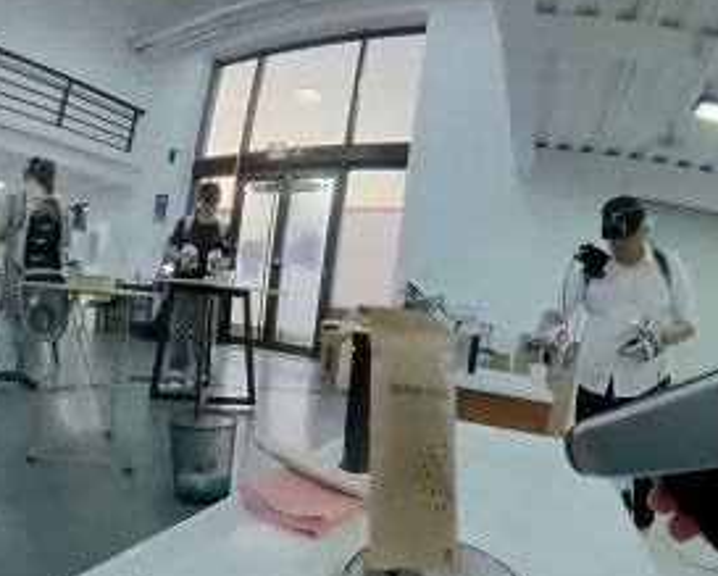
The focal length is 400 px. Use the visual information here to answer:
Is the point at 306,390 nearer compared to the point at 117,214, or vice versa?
the point at 306,390

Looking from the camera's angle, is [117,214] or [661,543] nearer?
[661,543]

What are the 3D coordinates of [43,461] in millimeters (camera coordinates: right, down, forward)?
(-1220, 587, 1213)

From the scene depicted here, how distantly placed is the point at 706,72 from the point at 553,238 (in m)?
2.051

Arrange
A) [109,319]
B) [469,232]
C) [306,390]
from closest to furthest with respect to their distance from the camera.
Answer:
[306,390], [469,232], [109,319]

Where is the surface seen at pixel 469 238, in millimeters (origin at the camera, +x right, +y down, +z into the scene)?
(1100, -528, 3965)

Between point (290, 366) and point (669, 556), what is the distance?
3.616 m

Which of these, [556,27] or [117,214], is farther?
[117,214]

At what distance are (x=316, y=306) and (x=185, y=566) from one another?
15.464ft

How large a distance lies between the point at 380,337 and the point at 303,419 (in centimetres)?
239.2

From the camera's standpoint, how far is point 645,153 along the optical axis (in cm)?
329.9

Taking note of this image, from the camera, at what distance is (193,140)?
5.656 m

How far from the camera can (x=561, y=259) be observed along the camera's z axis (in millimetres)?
3633

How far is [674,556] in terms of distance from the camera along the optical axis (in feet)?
4.337

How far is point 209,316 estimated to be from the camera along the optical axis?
2.498 metres

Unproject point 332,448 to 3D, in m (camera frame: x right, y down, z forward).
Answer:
(-0.038, 0.213, 0.501)

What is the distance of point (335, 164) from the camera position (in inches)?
198.23

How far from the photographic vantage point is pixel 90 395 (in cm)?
211.8

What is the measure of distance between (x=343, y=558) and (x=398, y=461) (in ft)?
0.559

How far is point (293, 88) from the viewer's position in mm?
5452

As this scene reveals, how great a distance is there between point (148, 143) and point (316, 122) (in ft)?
8.579

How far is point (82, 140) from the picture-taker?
502.8 cm

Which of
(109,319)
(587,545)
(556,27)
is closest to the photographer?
(587,545)
